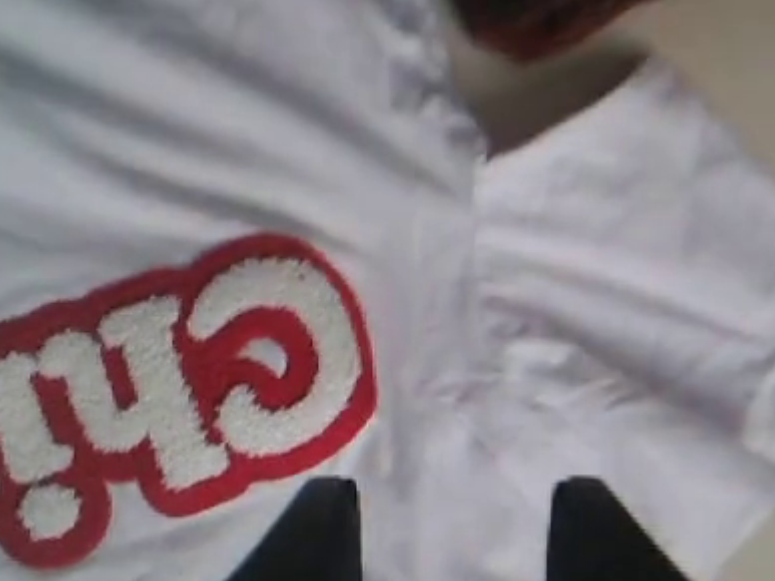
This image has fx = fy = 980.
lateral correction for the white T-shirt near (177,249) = left
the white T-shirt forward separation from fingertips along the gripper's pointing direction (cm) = 23.5
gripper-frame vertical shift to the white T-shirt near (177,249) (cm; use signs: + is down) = 4.2
